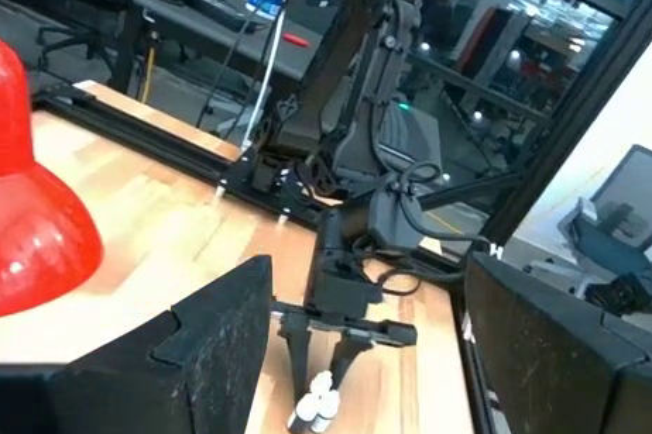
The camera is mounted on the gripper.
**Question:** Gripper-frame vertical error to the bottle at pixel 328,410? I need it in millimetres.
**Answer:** down 272

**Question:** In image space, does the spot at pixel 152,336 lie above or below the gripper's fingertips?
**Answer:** below

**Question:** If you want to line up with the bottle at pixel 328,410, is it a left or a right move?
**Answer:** left

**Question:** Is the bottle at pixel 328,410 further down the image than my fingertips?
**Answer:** yes

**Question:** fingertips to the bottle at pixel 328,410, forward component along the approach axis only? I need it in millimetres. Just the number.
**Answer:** 232

